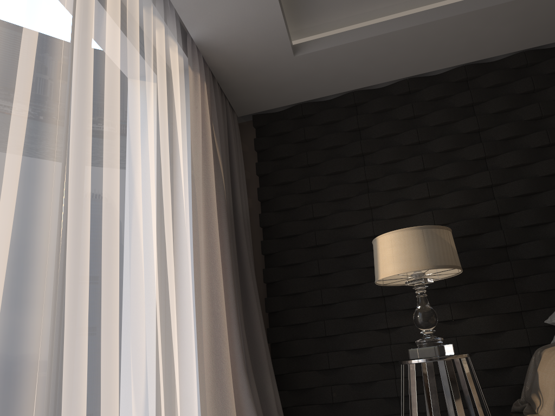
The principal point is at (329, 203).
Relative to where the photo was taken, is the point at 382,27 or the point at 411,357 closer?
the point at 411,357

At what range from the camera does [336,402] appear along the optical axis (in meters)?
2.92

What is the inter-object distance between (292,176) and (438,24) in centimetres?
140

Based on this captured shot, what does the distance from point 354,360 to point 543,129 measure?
6.30ft

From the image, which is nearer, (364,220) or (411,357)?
(411,357)

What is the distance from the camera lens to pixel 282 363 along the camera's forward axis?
3080 millimetres

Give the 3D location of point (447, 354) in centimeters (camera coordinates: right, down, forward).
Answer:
(59, 75, 237)

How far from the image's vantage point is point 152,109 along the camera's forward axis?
2076mm

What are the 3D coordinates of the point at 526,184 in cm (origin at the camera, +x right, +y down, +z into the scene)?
(123, -11, 299)

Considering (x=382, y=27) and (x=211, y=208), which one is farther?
(x=382, y=27)

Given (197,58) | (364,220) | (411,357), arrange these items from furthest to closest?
1. (364,220)
2. (197,58)
3. (411,357)

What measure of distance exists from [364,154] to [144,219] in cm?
180

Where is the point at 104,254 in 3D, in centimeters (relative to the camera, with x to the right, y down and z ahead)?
(-72, 17, 153)

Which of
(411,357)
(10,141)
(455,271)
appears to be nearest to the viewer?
(10,141)

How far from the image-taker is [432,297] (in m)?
2.96

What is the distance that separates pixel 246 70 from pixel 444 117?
4.47 feet

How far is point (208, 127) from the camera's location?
2781mm

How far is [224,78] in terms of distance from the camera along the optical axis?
3.18 m

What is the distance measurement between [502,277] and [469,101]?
120 cm

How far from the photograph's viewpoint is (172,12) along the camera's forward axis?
101 inches

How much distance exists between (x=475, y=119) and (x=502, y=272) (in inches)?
40.5

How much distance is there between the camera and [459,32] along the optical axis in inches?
118

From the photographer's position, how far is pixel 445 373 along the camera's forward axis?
254cm
